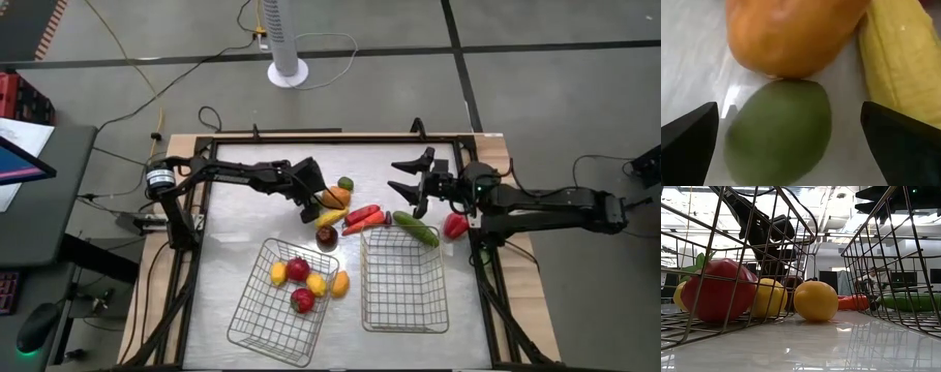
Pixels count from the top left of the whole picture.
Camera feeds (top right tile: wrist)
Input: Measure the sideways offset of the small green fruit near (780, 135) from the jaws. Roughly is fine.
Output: Left by 5mm
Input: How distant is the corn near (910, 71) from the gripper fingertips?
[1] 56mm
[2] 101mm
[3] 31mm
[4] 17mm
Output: 1
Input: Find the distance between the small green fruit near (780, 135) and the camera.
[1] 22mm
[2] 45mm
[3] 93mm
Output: 3
